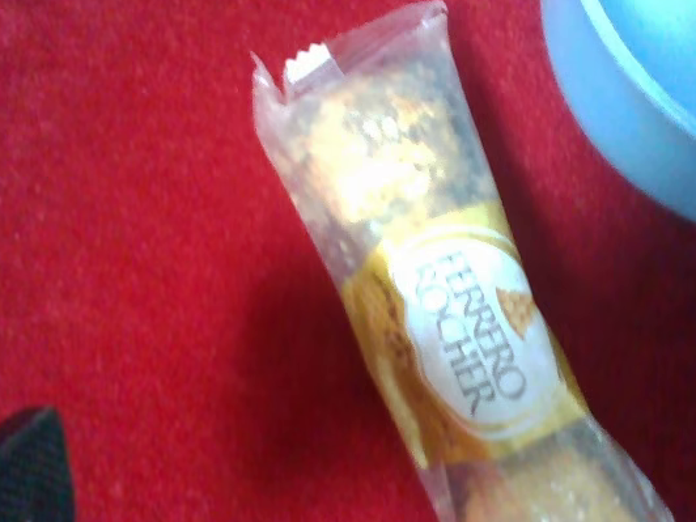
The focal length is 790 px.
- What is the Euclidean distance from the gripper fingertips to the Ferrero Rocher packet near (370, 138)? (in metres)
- 0.057 m.
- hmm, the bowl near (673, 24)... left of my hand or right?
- Right.
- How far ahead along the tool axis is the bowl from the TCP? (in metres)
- 0.088 m.
